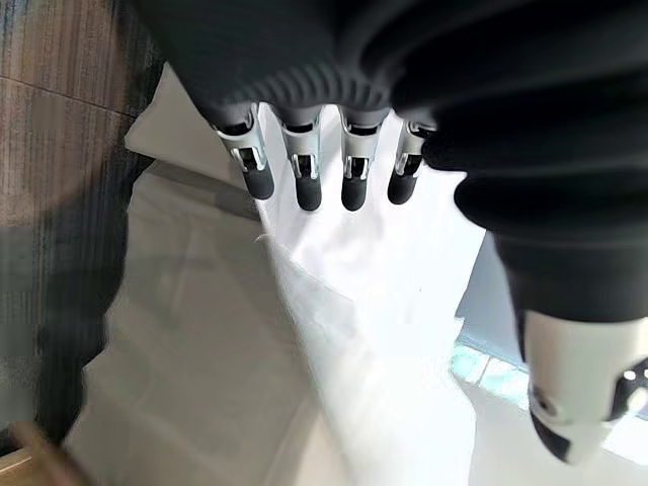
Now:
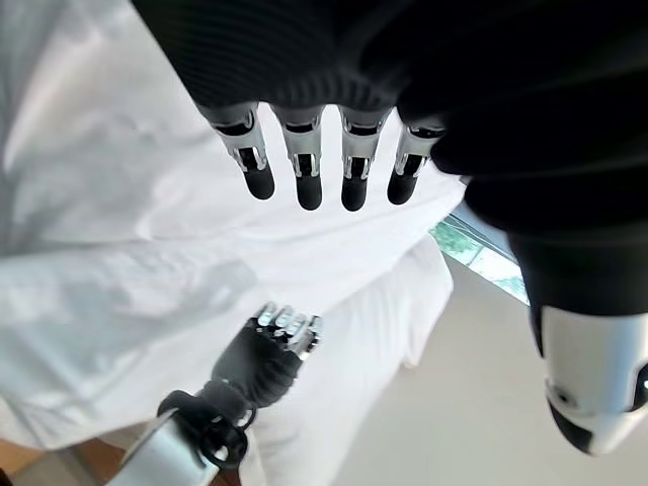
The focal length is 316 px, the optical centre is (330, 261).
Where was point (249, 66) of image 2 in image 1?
on the gripper
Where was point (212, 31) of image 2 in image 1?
on the gripper
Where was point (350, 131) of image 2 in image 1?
on the gripper
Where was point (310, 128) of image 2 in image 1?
on the gripper
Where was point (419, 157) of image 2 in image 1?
on the gripper
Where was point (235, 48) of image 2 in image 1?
on the gripper
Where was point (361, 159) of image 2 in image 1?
on the gripper
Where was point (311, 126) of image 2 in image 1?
on the gripper
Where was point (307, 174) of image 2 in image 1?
on the gripper
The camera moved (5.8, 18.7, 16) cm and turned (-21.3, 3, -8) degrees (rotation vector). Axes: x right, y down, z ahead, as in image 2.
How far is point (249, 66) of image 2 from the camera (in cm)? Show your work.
Same point in image 1: it moves with the camera, so can't triangulate
Depth by eye ≈ 6.8 cm
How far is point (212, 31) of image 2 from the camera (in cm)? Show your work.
Same point in image 1: it moves with the camera, so can't triangulate
Depth by eye ≈ 6.1 cm
